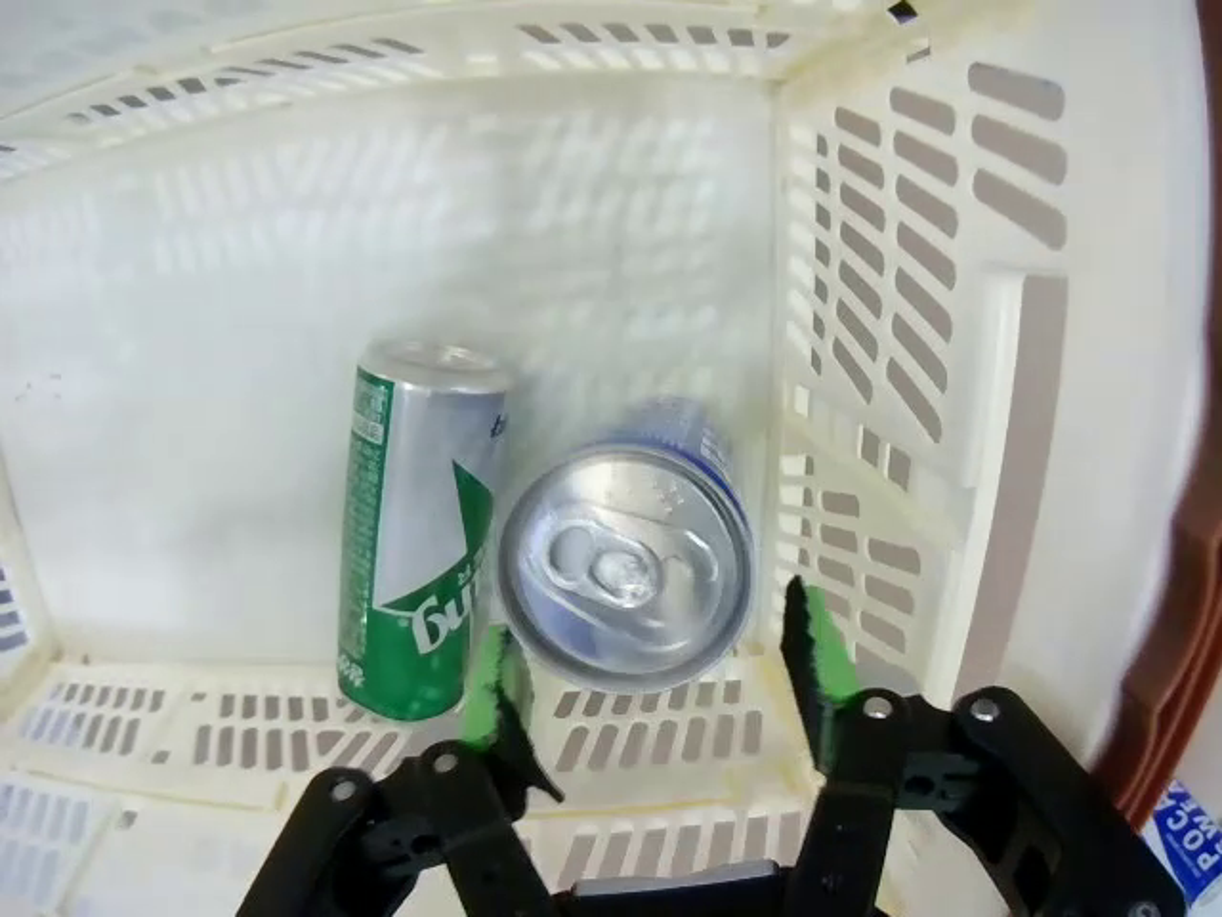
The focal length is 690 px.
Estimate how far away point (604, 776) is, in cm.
22.7
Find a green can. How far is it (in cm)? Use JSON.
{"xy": [411, 543], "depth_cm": 21.7}
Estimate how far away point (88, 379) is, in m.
0.234
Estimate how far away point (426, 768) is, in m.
0.102
